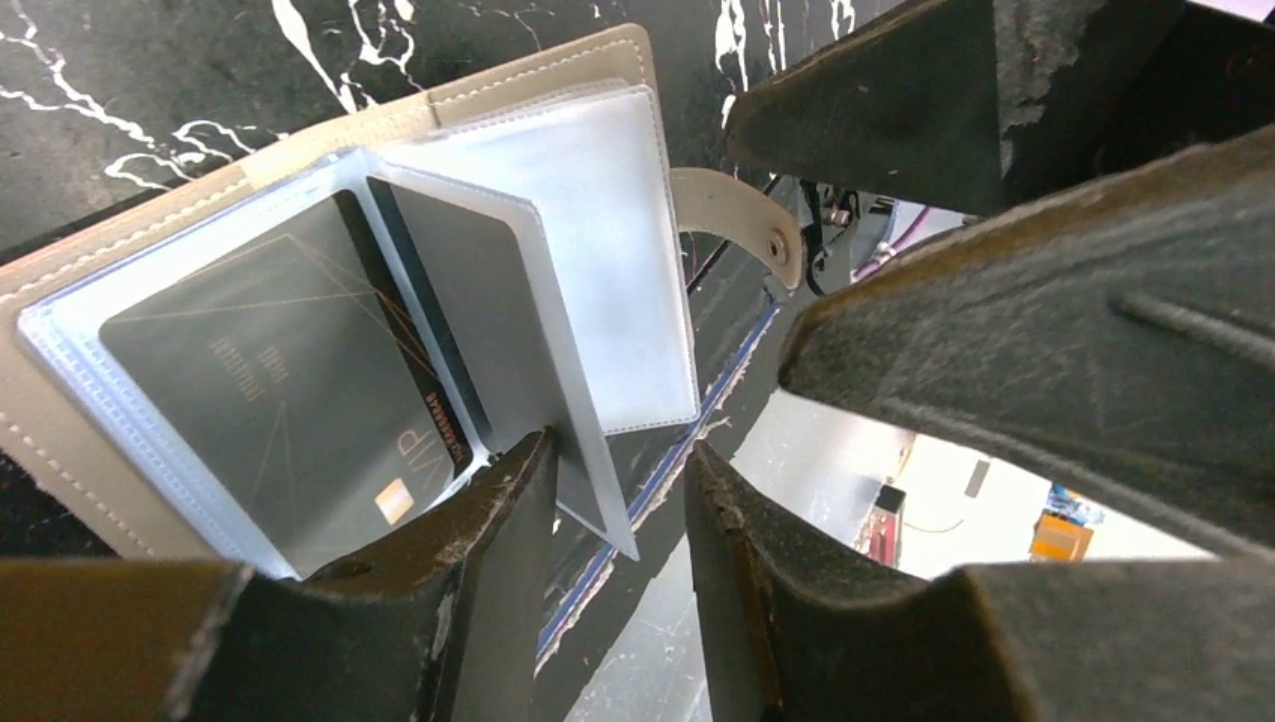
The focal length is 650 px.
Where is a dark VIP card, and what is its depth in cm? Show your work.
Pixel: (272, 349)
Edge pixels: (197, 454), (417, 332)
Size in pixels = sqrt((417 - 197)^2 + (454 - 332)^2) = 252 px
True size: about 5.2 cm
Depth = focal length * true size / size in pixels = 650 * 5.2 / 252 = 13.4 cm
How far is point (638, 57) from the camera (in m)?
0.164
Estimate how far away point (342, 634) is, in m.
0.045
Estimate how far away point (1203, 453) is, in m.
0.081
